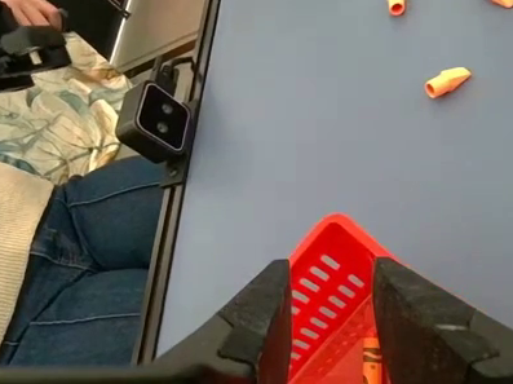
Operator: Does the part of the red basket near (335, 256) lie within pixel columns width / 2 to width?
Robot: yes
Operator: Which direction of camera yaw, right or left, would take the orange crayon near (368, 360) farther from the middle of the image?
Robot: left
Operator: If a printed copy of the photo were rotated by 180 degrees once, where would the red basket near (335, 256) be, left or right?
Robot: left
